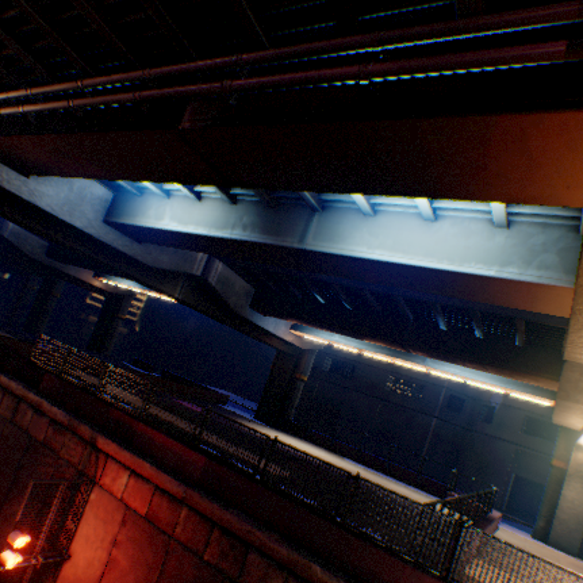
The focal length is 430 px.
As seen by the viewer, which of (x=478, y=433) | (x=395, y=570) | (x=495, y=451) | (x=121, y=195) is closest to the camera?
(x=395, y=570)

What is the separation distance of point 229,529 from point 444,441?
34.7 metres

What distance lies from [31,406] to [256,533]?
11.3 meters

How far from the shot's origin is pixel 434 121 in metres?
6.21

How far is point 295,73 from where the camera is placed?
25.9 ft

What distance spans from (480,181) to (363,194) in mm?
2358

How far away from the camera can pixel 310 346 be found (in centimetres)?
3550

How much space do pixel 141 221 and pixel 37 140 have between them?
18.4 feet

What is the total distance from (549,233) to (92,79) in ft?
37.2

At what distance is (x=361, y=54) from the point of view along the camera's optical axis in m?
7.27

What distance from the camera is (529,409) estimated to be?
120ft

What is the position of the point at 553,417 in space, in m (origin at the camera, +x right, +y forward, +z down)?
(13.97, 22.39, 6.74)

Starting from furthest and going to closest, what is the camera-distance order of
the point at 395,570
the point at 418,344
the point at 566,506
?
the point at 566,506 → the point at 418,344 → the point at 395,570

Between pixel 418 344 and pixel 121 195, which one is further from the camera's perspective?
pixel 418 344

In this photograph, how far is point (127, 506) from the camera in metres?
12.5

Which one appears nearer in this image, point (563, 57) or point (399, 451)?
point (563, 57)

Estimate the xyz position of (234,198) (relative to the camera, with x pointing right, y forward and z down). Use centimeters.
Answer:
(-197, 1550, -316)

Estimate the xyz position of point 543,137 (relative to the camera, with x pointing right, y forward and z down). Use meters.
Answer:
(3.20, 5.77, -1.93)

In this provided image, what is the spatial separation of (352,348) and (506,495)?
69.1ft

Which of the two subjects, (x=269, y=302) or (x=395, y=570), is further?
(x=269, y=302)

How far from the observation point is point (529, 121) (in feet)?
18.4

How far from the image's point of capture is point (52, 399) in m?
16.3

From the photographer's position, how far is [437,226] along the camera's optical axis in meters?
11.5
